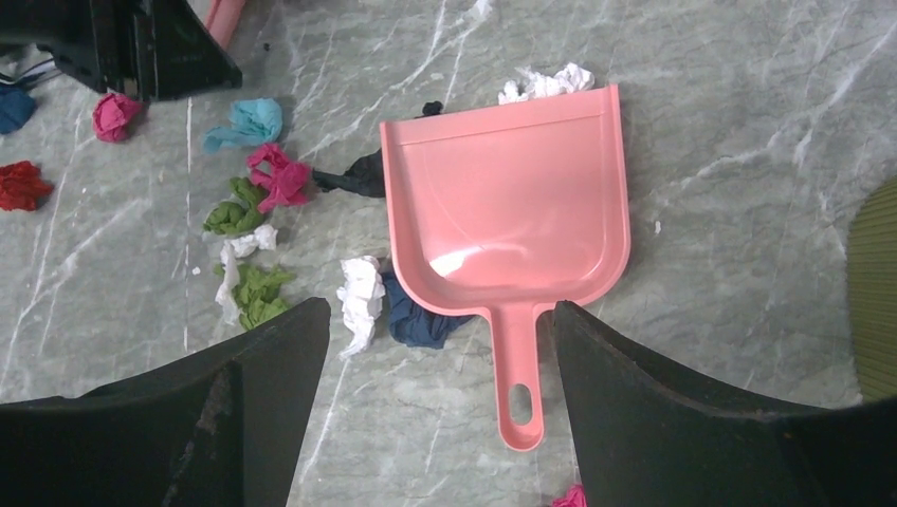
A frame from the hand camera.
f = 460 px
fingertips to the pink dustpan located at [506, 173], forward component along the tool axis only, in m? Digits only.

0.141

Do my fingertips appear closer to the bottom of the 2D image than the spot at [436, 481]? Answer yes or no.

No.

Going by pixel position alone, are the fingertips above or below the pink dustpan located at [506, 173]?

Below.

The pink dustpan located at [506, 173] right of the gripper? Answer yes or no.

Yes.

